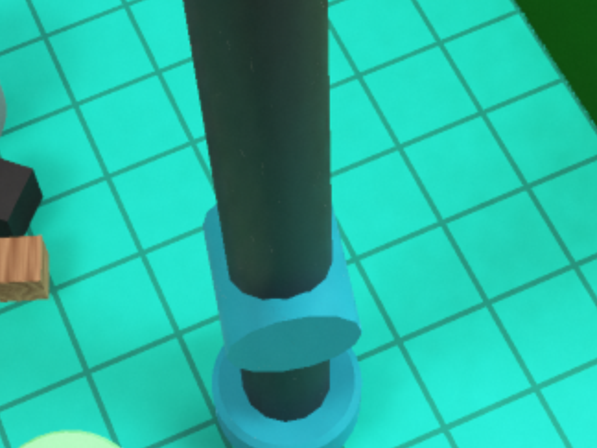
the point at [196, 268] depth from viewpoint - 35.7 in.
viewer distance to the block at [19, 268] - 34.5 in.
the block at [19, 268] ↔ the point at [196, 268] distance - 4.2 in.
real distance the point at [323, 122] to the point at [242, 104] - 1.9 in.
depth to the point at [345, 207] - 36.4 in.
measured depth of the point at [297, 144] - 21.7 in.
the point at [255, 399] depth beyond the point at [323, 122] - 10.1 in.
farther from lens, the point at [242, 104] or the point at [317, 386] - The point at [317, 386].
